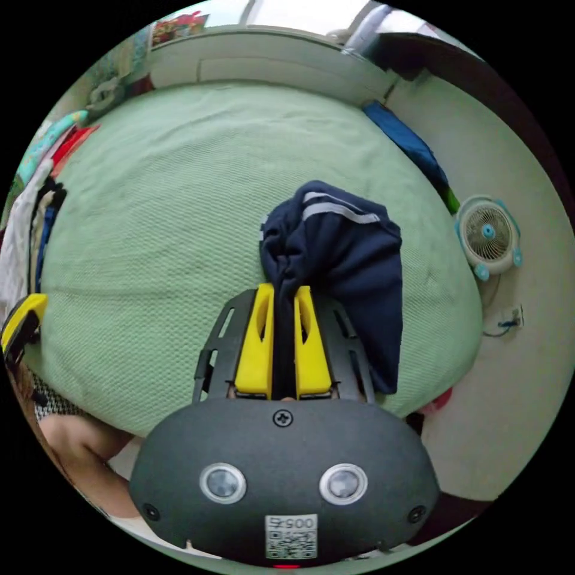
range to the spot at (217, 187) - 212 mm
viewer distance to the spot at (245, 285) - 189 mm
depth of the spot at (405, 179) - 368 mm
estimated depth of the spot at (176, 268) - 176 mm
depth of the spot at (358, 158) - 327 mm
